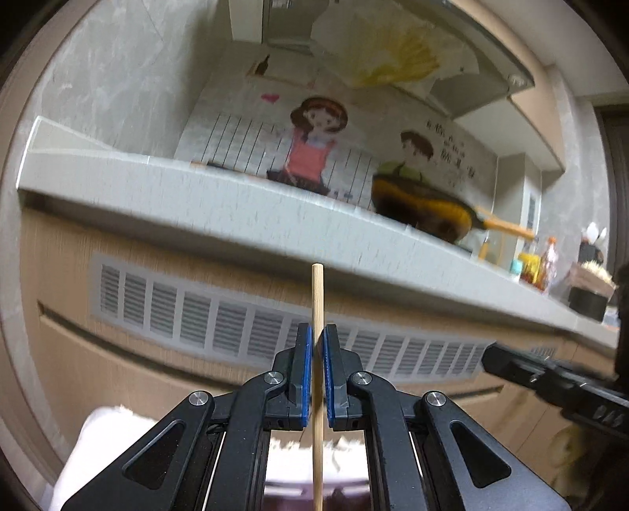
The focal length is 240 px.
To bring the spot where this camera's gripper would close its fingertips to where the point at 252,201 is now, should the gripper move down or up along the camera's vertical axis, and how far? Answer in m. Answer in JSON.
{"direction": "up", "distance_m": 0.089}

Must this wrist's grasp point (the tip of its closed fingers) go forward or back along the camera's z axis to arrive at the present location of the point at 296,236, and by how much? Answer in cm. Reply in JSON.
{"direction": "forward", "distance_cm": 7.6}

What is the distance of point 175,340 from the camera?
0.727 feet

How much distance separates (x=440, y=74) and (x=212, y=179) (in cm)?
91.2

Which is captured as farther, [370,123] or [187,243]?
[370,123]

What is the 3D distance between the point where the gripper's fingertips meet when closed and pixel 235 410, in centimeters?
7.4

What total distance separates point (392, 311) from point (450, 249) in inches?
3.85

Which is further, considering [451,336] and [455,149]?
[455,149]

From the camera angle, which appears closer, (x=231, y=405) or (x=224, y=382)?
(x=231, y=405)

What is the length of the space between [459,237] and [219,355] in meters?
0.578

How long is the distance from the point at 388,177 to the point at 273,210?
40.9 centimetres

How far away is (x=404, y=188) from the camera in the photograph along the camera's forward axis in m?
0.491

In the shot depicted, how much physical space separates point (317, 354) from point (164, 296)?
185 millimetres

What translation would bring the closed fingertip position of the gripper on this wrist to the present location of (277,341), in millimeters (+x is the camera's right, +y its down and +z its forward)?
(-40, 45, 113)

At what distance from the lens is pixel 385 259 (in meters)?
0.226

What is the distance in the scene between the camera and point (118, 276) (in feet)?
0.651

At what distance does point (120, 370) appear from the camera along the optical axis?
21.3cm

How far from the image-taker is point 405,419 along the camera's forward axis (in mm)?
63

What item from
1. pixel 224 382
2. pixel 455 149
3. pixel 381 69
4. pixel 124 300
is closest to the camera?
pixel 124 300

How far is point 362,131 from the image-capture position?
77.8cm

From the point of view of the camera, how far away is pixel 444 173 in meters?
0.867

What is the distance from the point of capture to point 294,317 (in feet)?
0.798

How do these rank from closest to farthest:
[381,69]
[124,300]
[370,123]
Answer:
1. [124,300]
2. [381,69]
3. [370,123]

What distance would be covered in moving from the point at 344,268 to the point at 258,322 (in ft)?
0.334

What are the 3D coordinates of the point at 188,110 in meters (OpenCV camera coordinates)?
(-0.434, -0.532, 0.621)

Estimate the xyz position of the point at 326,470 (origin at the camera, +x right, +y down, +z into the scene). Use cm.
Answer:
(1.4, 27.8, 24.1)

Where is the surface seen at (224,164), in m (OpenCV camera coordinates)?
(-0.300, -0.332, 0.712)
